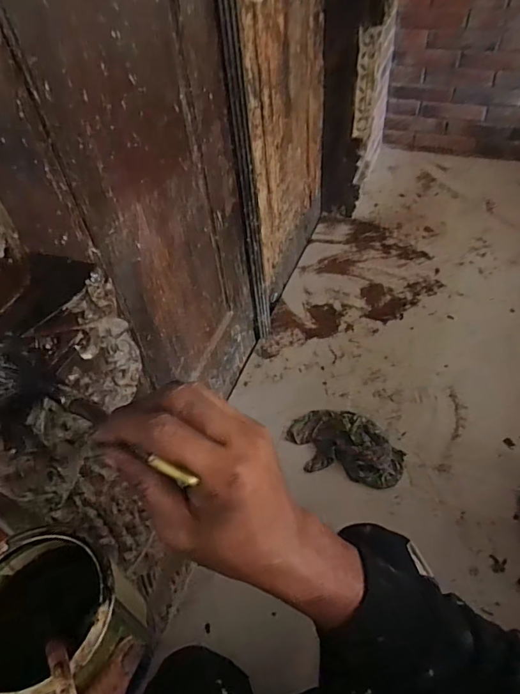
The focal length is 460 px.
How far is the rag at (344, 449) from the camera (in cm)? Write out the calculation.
Edges: (286, 432), (404, 460)
Physical span ≈ 28.3 cm
Span in the image = √((404 - 286)² + (460 - 432)²) = 121 px
Distance from the camera = focal length · physical span / span in the image = 460 · 28.3 / 121 = 107.6 cm
